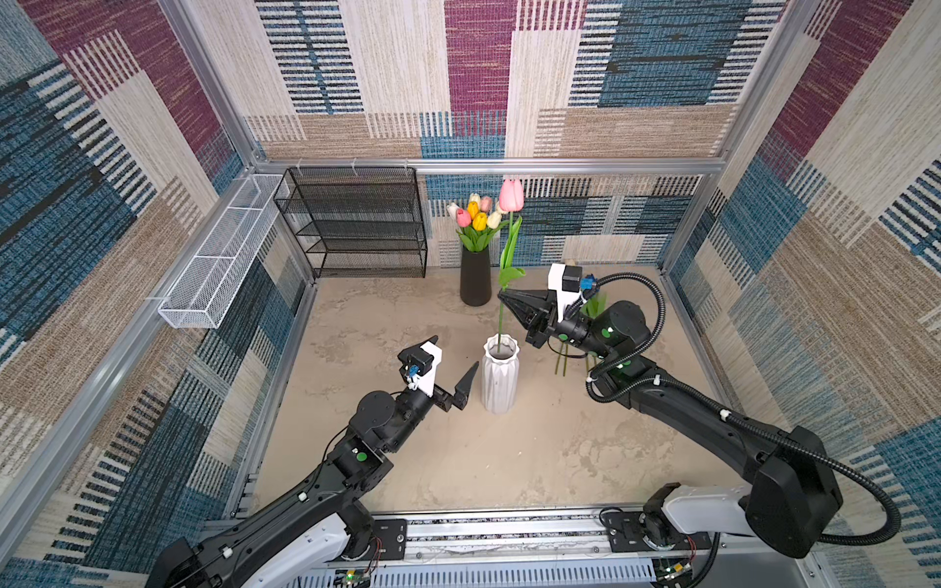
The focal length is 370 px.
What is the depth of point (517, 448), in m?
0.869
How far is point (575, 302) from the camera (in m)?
0.577
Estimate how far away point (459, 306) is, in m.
1.141
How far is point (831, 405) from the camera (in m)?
0.702
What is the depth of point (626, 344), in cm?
55.0
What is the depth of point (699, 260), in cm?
111.5
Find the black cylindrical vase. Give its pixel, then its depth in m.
(475, 282), 1.124 m
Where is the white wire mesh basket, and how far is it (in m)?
(254, 210), 0.892 m
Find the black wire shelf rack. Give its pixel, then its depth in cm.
(351, 222), 113.1 cm
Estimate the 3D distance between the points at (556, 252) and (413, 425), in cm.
82.7
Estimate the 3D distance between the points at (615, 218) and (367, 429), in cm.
96.9
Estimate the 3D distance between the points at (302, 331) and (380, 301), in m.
0.239
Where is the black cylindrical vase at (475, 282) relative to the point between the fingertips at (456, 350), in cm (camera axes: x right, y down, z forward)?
3.7, -15.2, 42.1
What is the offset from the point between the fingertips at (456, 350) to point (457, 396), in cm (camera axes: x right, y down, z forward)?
0.6, 7.2, -6.2
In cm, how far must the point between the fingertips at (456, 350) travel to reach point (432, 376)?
11.5
